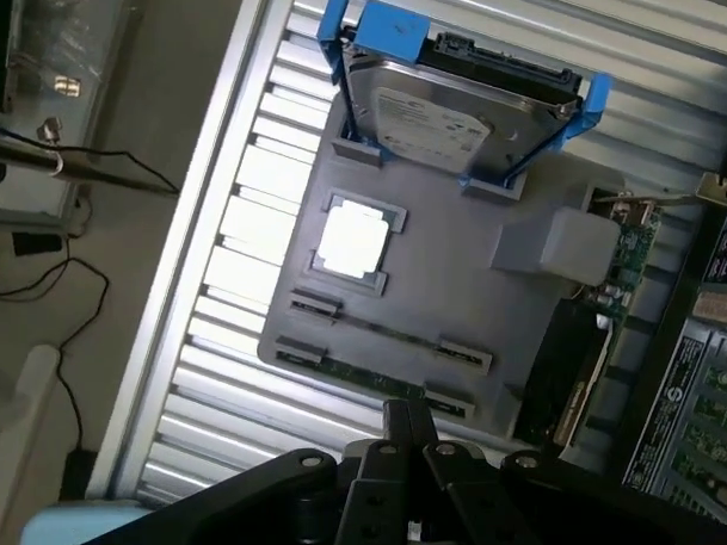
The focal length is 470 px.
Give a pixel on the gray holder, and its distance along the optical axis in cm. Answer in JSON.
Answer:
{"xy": [467, 304], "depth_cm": 33.7}

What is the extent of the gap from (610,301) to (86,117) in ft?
4.074

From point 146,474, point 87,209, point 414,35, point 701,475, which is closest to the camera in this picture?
point 414,35

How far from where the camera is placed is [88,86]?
1.114 metres

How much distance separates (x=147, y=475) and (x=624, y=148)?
437 mm

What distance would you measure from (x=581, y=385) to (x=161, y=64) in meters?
1.297

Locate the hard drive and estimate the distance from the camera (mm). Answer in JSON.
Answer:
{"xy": [430, 118], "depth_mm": 235}

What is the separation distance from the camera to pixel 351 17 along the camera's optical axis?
1.136 ft

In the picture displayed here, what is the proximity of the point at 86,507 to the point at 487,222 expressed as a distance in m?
0.349

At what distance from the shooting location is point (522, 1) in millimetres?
338

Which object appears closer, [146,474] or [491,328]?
[491,328]

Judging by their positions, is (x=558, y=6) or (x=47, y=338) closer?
(x=558, y=6)

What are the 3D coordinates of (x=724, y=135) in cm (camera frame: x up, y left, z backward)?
(9.9, -25.9, -33.0)

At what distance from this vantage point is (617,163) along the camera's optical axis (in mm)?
337

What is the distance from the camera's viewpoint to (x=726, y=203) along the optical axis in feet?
0.693

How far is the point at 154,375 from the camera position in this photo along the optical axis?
14.43 inches

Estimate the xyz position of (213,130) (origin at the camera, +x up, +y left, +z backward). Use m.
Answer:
(0.106, 0.112, -0.350)

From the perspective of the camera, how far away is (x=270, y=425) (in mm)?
363

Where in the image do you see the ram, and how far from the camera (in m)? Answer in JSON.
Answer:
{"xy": [358, 373], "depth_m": 0.331}

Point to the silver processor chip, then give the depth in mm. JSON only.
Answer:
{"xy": [351, 237], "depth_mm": 327}

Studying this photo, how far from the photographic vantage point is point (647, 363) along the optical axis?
0.324 meters
